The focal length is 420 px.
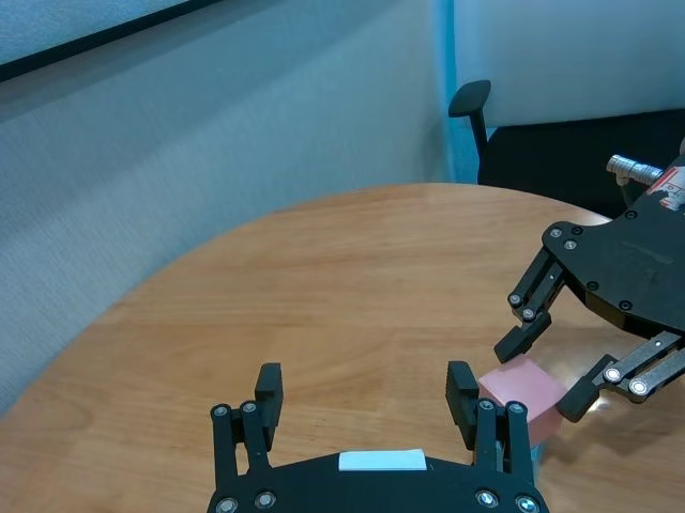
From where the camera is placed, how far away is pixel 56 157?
0.42m

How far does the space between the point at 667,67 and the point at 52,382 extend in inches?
55.55

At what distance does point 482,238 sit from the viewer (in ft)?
1.29

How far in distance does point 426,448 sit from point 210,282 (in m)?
0.30

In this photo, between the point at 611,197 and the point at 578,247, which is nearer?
the point at 578,247

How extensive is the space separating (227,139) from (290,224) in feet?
0.60

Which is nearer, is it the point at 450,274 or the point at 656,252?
the point at 656,252

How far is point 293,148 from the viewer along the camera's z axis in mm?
716

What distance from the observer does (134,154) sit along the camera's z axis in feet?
1.59

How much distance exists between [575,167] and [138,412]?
1.08m

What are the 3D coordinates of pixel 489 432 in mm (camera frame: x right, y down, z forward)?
(47, 53, 129)

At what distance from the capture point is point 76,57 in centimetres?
42.1

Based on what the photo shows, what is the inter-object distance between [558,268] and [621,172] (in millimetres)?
71

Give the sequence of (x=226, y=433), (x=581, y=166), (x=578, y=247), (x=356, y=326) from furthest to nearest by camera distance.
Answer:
(x=581, y=166), (x=356, y=326), (x=578, y=247), (x=226, y=433)

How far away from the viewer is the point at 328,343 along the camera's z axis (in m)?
0.34

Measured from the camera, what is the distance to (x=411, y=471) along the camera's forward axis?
111mm

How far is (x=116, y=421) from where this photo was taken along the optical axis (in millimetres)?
341

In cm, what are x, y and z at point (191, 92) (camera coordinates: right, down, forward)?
(-18.9, -21.7, 53.8)

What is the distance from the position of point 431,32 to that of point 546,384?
45.45 inches

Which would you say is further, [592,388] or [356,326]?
[356,326]

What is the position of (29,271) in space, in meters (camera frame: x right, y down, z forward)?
(-0.304, 0.011, 0.411)

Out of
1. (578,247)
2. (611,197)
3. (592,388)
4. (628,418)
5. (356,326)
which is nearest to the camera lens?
(592,388)

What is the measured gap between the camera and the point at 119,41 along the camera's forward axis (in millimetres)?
454
